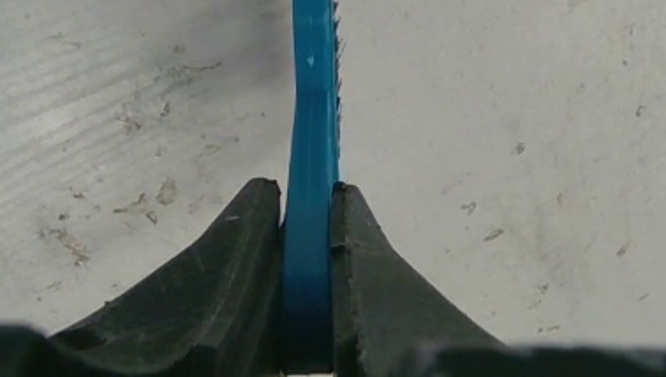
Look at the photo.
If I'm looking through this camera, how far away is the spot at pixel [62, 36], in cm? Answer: 25.2 centimeters.
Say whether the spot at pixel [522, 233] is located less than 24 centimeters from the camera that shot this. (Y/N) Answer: N.
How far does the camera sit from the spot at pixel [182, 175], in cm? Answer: 29.1 centimeters.
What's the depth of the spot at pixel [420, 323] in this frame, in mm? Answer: 81 millimeters.
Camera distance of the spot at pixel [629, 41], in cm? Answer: 37.2 centimeters.
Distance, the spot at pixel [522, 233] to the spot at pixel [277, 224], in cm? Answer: 28.5 centimeters.
